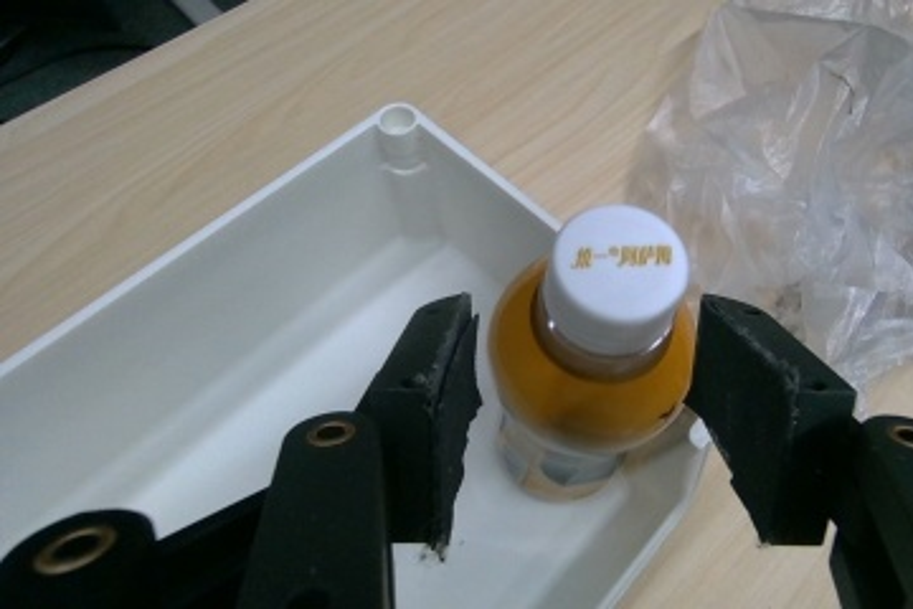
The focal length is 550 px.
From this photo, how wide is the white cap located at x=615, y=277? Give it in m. 0.027 m or so.
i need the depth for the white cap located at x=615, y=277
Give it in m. Roughly 0.113 m from the viewpoint.
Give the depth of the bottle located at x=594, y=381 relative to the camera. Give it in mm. Looks like 133 mm.
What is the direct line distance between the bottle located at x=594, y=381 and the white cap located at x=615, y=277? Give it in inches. About 1.2 in, straight-line.
